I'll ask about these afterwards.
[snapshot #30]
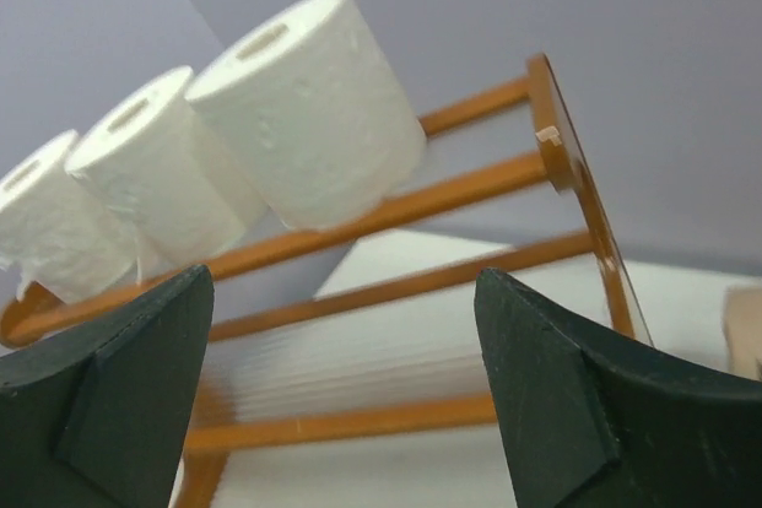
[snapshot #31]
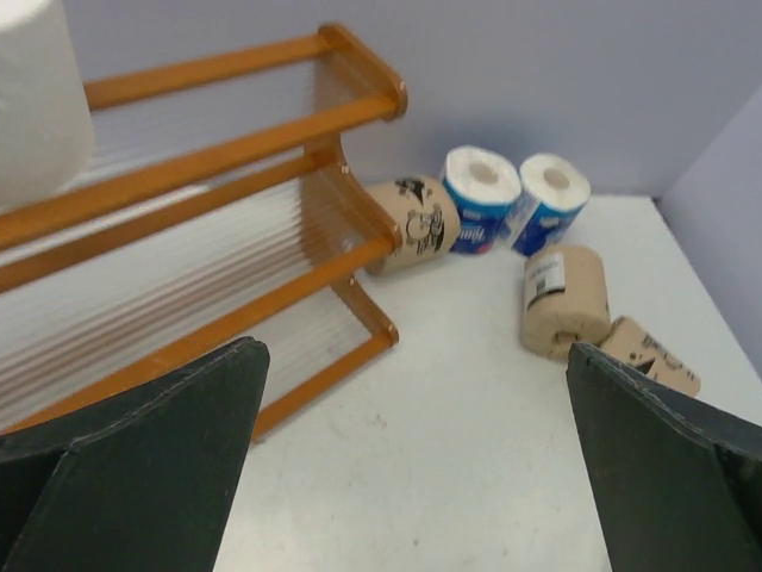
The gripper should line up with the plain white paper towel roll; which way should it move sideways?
Left.

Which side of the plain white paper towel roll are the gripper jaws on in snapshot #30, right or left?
Right.

